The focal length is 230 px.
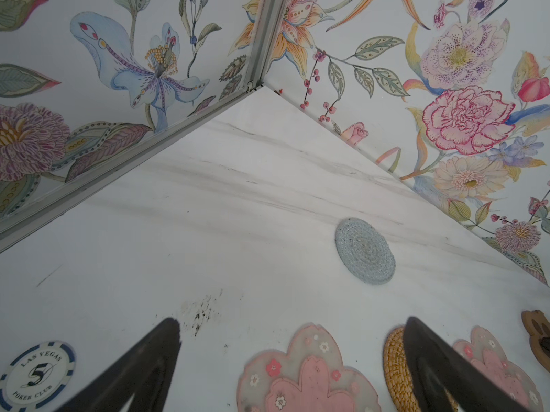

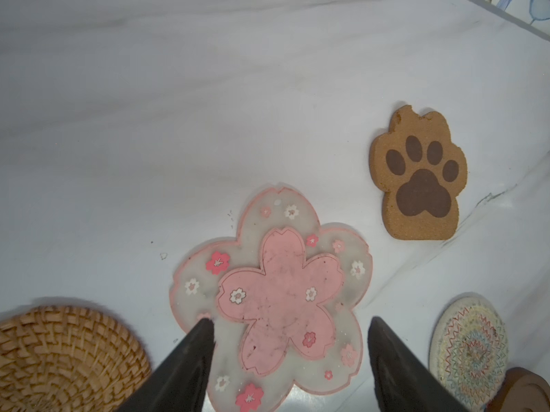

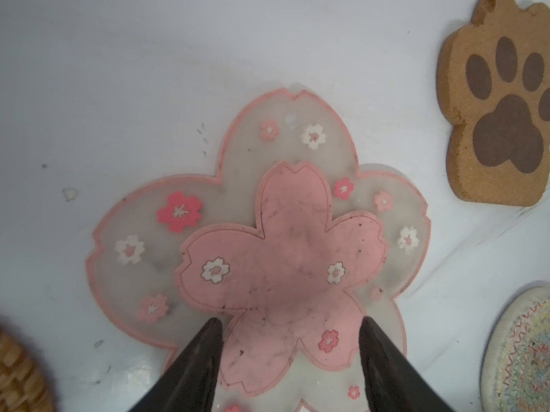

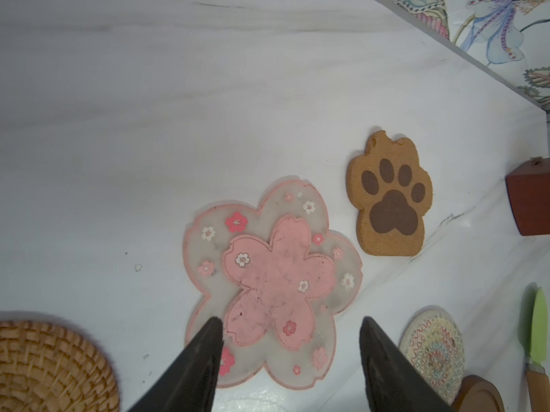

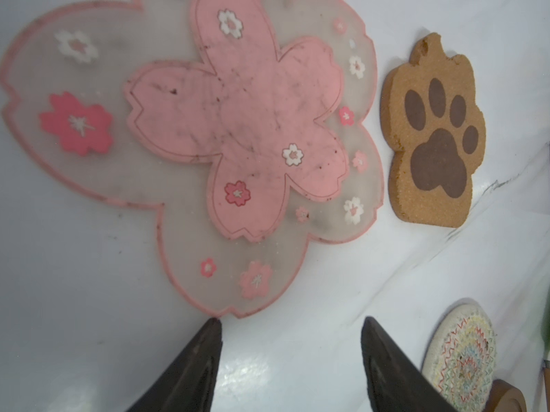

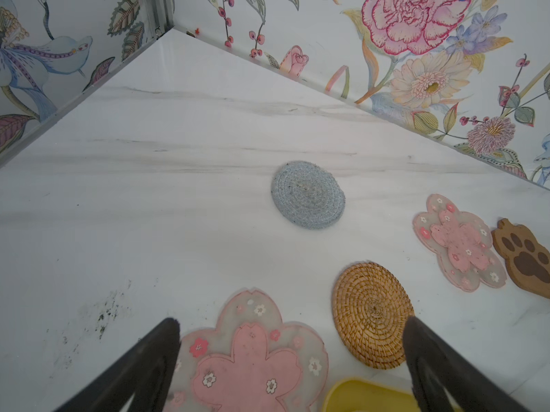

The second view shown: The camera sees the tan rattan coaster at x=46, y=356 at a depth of 14.0 cm.
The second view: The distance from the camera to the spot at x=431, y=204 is 21.3 cm.
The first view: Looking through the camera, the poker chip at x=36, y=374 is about 18.8 cm away.
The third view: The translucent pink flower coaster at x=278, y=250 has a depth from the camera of 10.6 cm.
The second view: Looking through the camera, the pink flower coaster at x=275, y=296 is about 17.6 cm away.
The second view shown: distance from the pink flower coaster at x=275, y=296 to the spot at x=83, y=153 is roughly 15.2 cm
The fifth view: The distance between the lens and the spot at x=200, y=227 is 9.5 cm.
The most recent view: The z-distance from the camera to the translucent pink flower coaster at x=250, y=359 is 22.8 cm.
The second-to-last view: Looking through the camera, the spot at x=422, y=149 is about 14.6 cm away.
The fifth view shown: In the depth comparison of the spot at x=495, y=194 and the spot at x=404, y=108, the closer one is the spot at x=404, y=108.
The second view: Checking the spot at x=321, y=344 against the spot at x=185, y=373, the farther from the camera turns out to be the spot at x=321, y=344.
